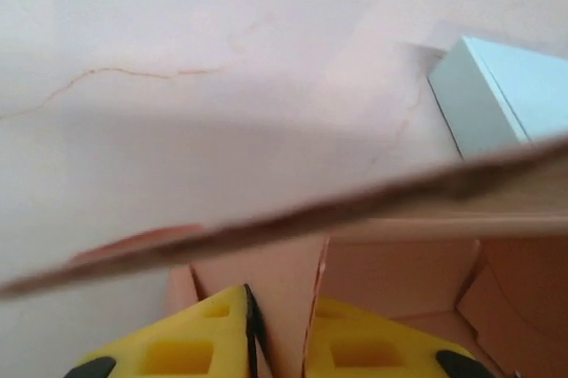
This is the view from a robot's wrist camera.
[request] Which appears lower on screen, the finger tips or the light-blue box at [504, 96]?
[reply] In the picture, the finger tips appear lower than the light-blue box at [504, 96].
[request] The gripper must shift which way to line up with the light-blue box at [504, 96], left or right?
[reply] My answer: right.
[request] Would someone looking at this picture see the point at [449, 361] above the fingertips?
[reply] No.
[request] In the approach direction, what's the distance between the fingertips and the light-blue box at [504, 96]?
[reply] The light-blue box at [504, 96]: 17.0 cm.
